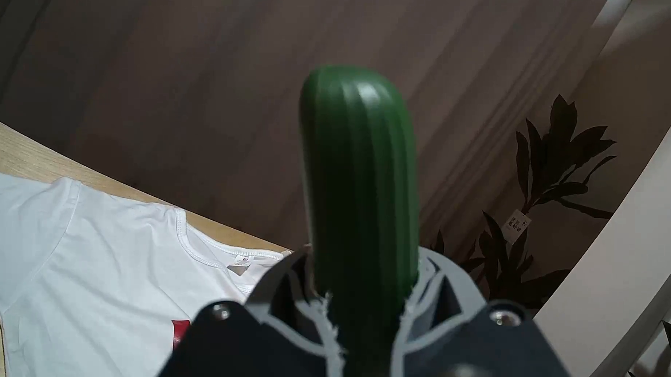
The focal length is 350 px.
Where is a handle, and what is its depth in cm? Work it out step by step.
Pixel: (359, 237)
Opposite edges: (312, 250), (419, 241)
Size in the image = sqrt((419 - 312)**2 + (250 - 241)**2) = 107 px
Physical size ~ 2.8 cm
Depth = focal length * physical size / size in the image = 350 * 2.8 / 107 = 9.2 cm
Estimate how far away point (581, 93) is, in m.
1.74
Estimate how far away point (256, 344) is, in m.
0.07
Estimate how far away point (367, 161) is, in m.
0.08
